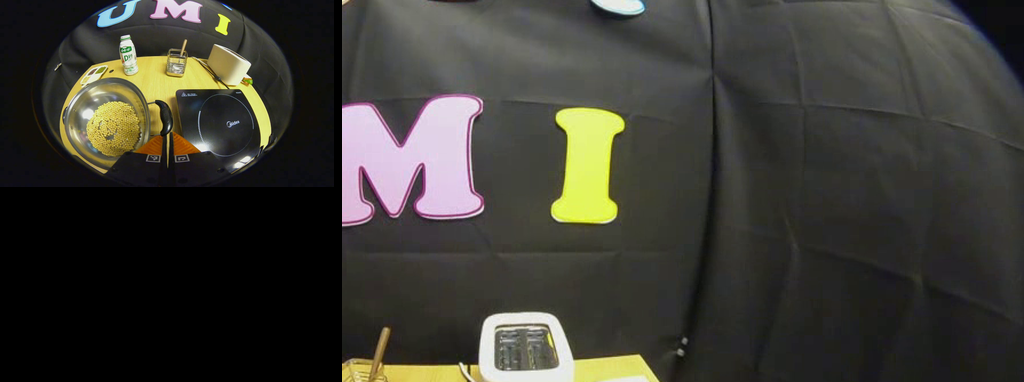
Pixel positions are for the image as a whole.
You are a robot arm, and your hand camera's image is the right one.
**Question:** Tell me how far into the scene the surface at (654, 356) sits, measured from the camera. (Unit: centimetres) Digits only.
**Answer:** 96.6

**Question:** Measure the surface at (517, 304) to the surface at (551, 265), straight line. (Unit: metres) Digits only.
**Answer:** 0.134

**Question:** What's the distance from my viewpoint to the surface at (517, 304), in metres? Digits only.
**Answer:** 0.749

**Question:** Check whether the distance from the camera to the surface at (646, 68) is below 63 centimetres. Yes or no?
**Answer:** no

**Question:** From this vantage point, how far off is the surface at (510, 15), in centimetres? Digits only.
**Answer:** 77.4

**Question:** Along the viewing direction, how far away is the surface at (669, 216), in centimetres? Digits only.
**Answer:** 98.0

